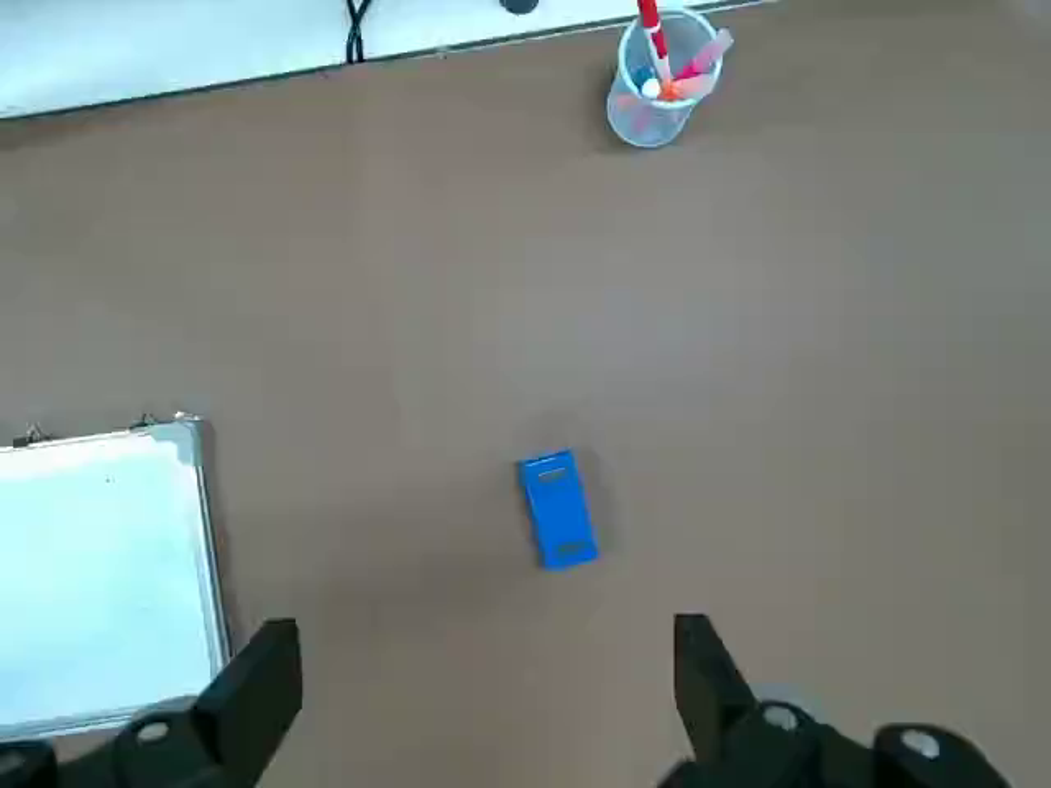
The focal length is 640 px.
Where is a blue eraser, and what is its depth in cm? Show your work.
Position in the image: (549, 476)
Opposite edges: (543, 455), (571, 564)
Size in the image = sqrt((571 - 543)^2 + (564 - 455)^2) = 113 px
True size: about 10.9 cm
Distance from the camera = focal length * true size / size in the image = 640 * 10.9 / 113 = 61.7 cm
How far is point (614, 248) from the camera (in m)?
0.641
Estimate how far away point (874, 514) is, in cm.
63.9
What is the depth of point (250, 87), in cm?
64.2
